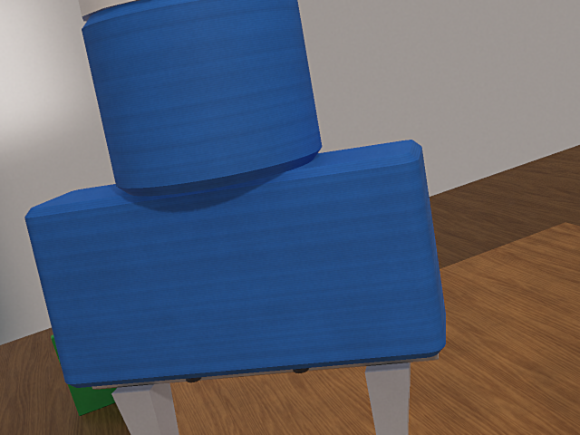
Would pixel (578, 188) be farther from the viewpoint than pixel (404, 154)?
Yes.
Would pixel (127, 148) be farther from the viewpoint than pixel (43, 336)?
No.
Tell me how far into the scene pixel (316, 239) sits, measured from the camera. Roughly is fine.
216 mm.
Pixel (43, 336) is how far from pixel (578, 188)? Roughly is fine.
3006 mm.
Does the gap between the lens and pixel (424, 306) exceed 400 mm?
No.
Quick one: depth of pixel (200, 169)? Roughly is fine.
204 mm.
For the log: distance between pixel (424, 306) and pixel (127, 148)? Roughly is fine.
92 mm.
